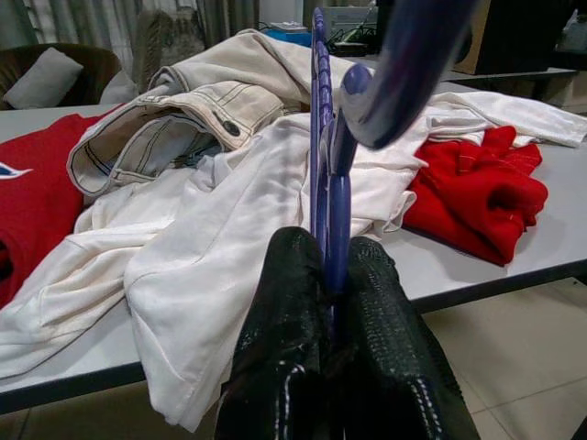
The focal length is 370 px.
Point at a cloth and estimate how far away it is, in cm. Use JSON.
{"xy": [480, 199], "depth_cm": 28.1}
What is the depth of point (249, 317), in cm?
6.8
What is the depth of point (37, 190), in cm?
33.0
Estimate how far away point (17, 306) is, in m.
0.209
